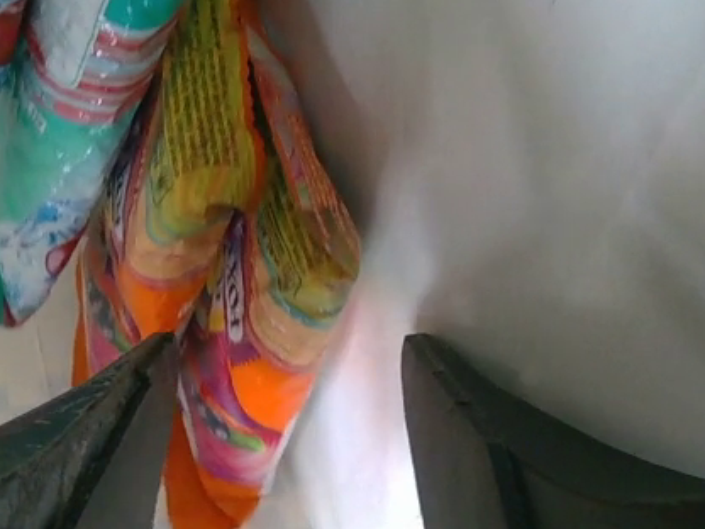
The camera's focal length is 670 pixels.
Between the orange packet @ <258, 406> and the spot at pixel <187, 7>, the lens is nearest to the spot at pixel <187, 7>.
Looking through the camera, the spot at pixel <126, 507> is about 10.3 cm away.
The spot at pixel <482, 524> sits 9.0 cm from the camera.
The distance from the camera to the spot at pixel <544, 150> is 10.0 cm.
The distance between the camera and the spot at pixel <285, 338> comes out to 15.1 cm.
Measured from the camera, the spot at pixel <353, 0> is 13.5 cm away.
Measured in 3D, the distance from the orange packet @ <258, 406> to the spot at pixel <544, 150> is 10.4 cm.
